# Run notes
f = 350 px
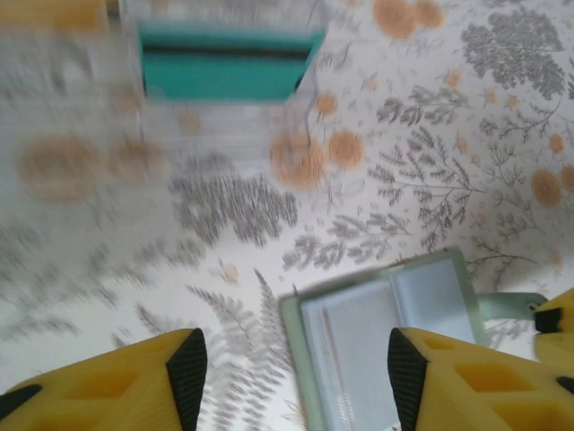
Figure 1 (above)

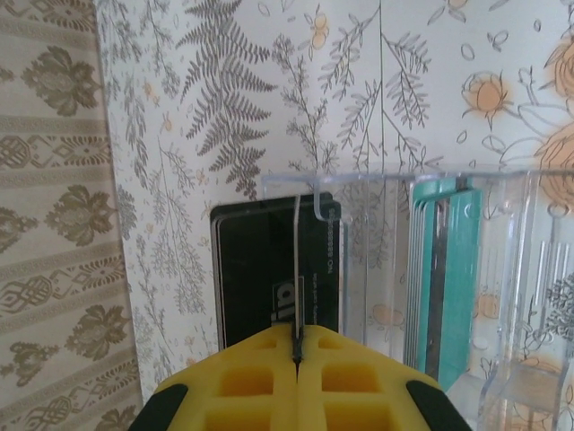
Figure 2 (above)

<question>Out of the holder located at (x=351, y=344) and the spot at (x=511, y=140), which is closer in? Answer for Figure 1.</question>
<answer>the holder located at (x=351, y=344)</answer>
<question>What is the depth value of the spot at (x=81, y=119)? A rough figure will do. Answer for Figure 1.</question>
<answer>about 207 millimetres</answer>
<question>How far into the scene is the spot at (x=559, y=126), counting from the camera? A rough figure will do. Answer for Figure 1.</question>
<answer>about 362 millimetres</answer>
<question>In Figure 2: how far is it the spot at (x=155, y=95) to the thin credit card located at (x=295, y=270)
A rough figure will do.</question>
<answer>about 255 millimetres</answer>
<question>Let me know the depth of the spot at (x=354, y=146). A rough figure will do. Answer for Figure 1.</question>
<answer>about 270 millimetres</answer>
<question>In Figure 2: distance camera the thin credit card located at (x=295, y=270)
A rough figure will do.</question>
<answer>about 127 millimetres</answer>
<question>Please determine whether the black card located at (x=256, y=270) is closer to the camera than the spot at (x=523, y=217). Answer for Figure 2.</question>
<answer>yes</answer>
